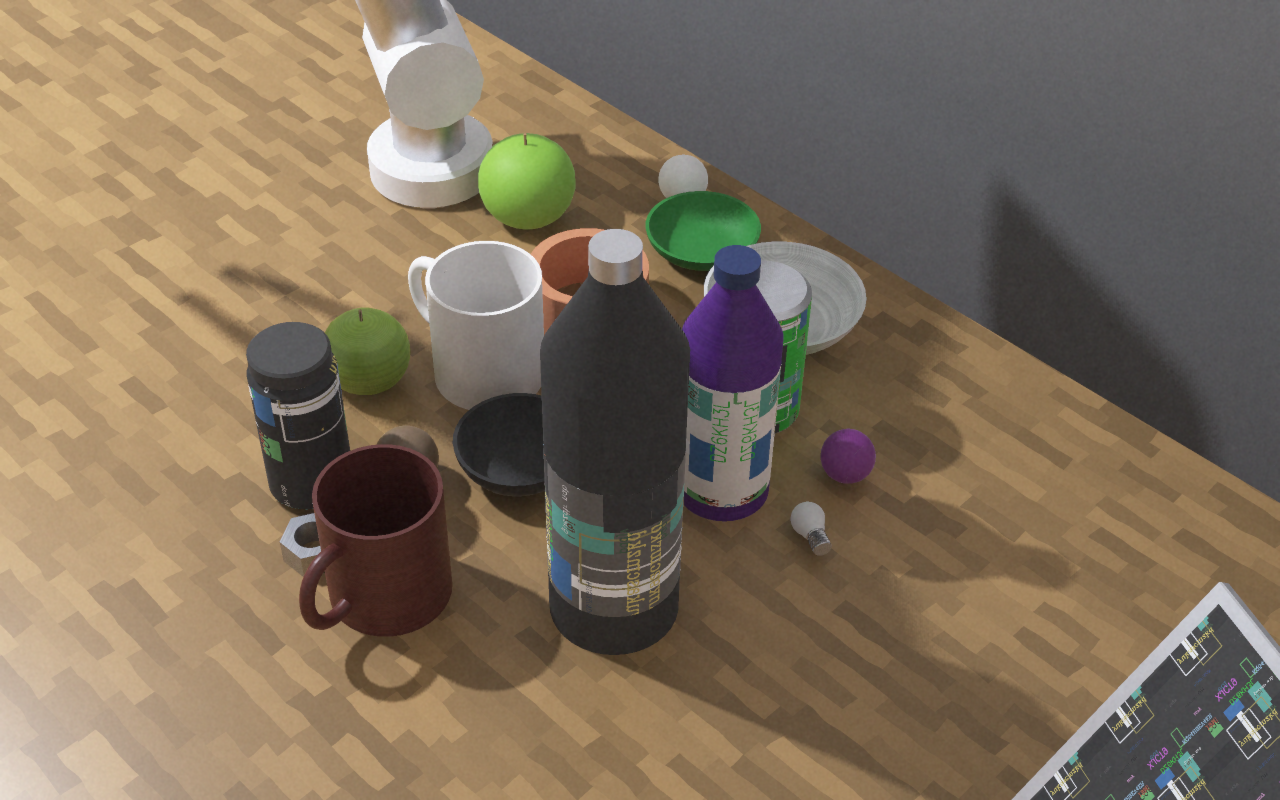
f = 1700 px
How far from the camera would you say the ball near (x=848, y=456) is?
A) 55 centimetres
B) 121 centimetres
C) 180 centimetres
D) 82 centimetres
B)
Need depth of the bottle near (x=614, y=454) from the camera.
A) 99 centimetres
B) 57 centimetres
A)
Judging from the image, how far is the bottle near (x=614, y=454) from pixel (x=2, y=411)?
A) 110 centimetres
B) 27 centimetres
C) 55 centimetres
C)
Can you tell how much farther the camera is from pixel (x=497, y=23) than from pixel (x=594, y=632)?
A) 91 centimetres
B) 60 centimetres
A)
Compared to the mug near (x=383, y=566), how much farther from the lens is pixel (x=801, y=392)?
A) 41 centimetres
B) 88 centimetres
C) 19 centimetres
C)
Report the depth value at pixel (x=626, y=527).
A) 199 centimetres
B) 104 centimetres
B)
How far is the mug near (x=383, y=566) to the ball near (x=848, y=456)?
A) 11 centimetres
B) 34 centimetres
C) 19 centimetres
D) 62 centimetres
B)
